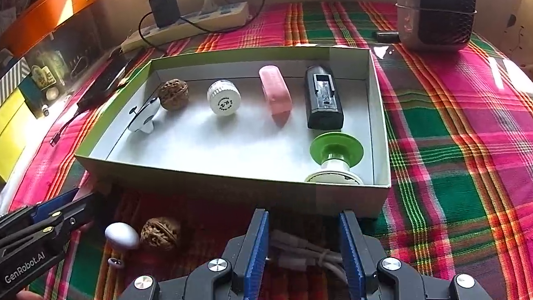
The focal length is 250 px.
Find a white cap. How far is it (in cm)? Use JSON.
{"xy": [224, 98], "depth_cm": 19.8}
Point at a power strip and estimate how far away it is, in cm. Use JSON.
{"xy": [187, 28], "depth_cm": 36.1}
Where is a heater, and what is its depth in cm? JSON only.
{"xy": [438, 3], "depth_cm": 22.1}
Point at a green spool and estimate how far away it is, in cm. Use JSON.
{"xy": [336, 152], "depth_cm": 15.1}
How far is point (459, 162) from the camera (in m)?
0.164
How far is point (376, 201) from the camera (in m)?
0.127
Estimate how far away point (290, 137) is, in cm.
19.0
